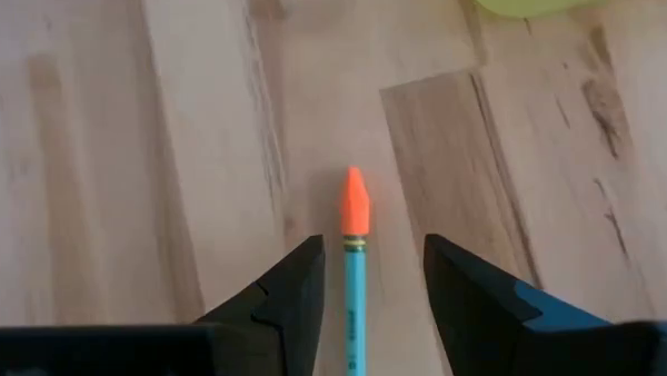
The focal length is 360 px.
[request] what is distance of the green pencil at pixel (352, 286) to the camera
[reply] The green pencil at pixel (352, 286) sits about 131 millimeters away.
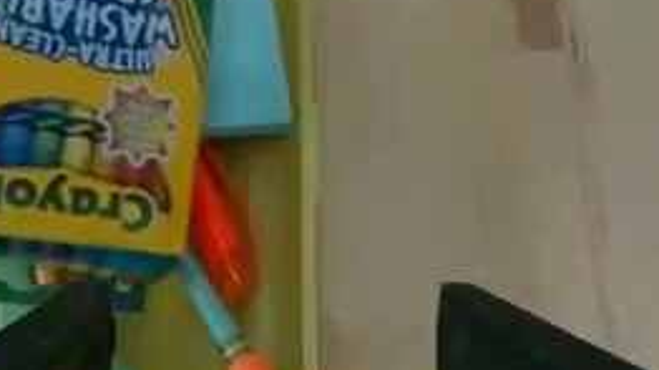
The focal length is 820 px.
[request] what is distance of the red marker at pixel (222, 235) to the camera
[reply] The red marker at pixel (222, 235) sits about 229 millimeters away.
